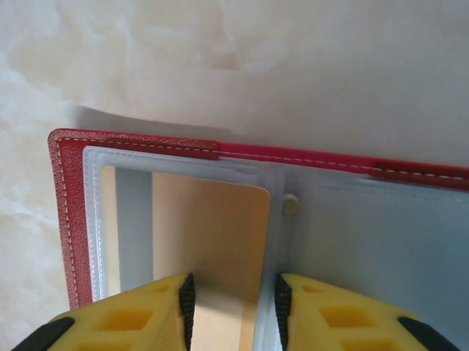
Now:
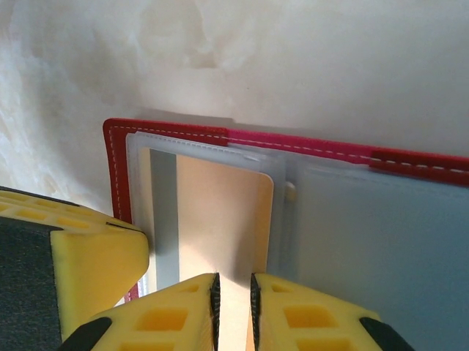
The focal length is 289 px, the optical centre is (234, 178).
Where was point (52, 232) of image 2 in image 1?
moved
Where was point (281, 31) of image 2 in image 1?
[321, 38]
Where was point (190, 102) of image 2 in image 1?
[198, 106]
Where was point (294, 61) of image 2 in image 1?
[333, 71]
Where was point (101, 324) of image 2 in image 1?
on the gripper
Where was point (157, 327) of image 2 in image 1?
on the gripper
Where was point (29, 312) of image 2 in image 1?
out of view
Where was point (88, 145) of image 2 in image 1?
[32, 152]
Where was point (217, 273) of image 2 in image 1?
moved
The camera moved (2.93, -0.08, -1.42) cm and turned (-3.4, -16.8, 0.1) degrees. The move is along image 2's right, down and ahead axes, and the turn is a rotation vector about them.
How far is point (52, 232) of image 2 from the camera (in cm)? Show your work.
Match in image 1: it moved, so can't triangulate
Depth by eye ≈ 8.0 cm
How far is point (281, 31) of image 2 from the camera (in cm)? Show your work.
Match in image 1: (321, 38)
Lens distortion: small
Without the rotation = (321, 38) rotated by (3.4, 16.8, -0.1) degrees = (431, -8)
Parallax in x = 431 - 281 = 150 px
Pixels from centre = 431 - 234 = 197 px
Depth = (focal length · move right - pixels from centre · move ahead) / parallax = (289 · 2.93 - 197 · (-1.42)) / 150 = (846.77 - (-279.74)) / 150 = 1126.51 / 150 = 7.5 cm
